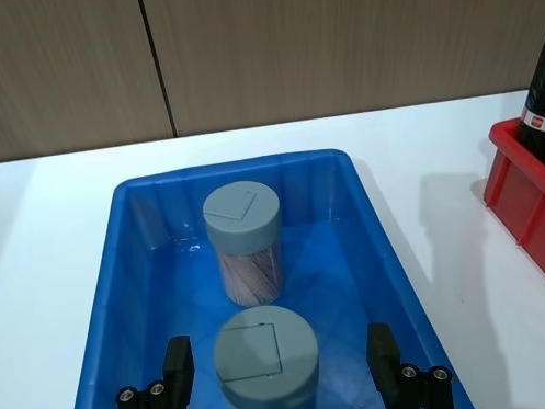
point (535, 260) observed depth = 13.0in
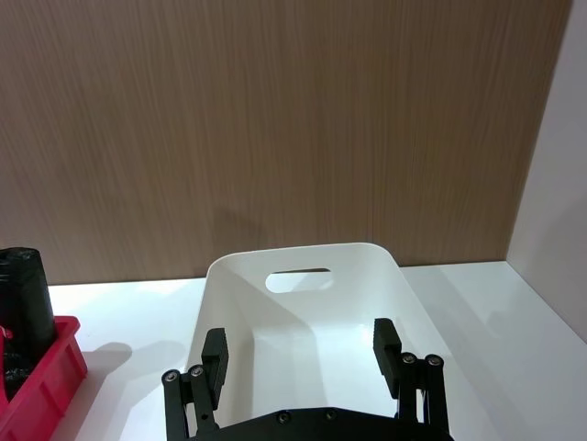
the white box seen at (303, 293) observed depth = 17.0in
